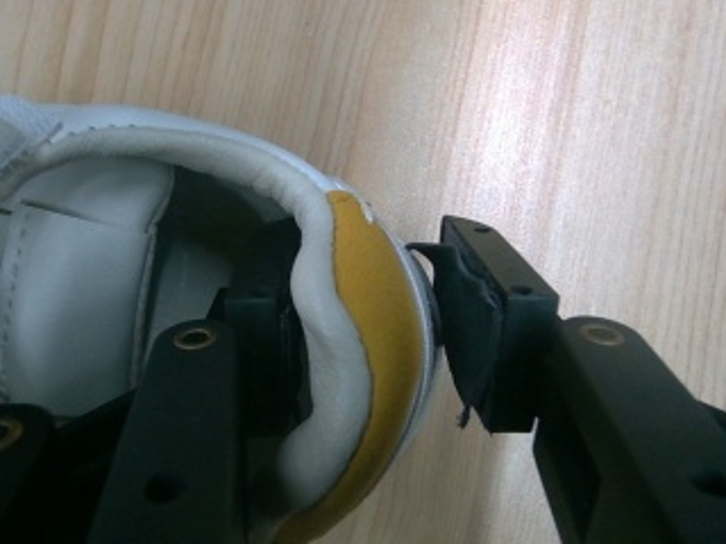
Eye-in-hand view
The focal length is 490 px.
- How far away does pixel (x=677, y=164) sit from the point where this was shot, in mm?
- 128 millimeters
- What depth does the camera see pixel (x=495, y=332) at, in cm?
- 7.7 centimeters
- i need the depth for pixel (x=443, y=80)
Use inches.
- 5.0 inches
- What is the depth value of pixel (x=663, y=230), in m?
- 0.128 meters
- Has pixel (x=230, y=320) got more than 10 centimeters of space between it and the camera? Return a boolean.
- false
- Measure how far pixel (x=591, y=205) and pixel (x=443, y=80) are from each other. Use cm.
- 4.9 centimeters
